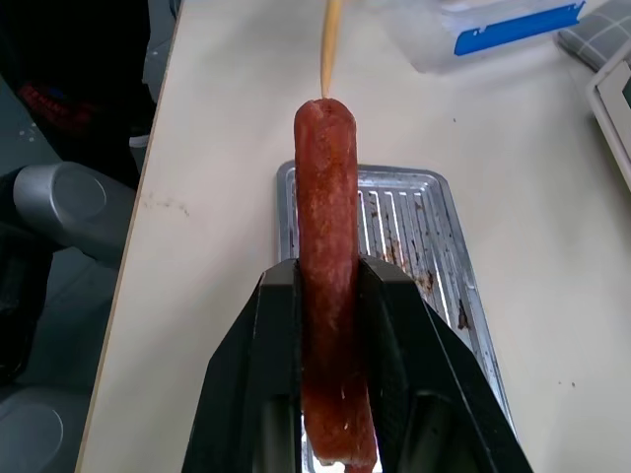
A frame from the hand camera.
Prompt: Guess how far pixel (x=475, y=15) is from the lens.
Response: 32.9cm

Prompt: Okay, how far behind pixel (x=445, y=366) does pixel (x=336, y=120) sit?
Response: 2.7cm

Prompt: I need to know: is pixel (x=178, y=33) nearer the camera than pixel (x=313, y=441) is? Reply YES or NO.
Response: NO

Prompt: Distance of pixel (x=380, y=333) from the lens?
Response: 7.2cm

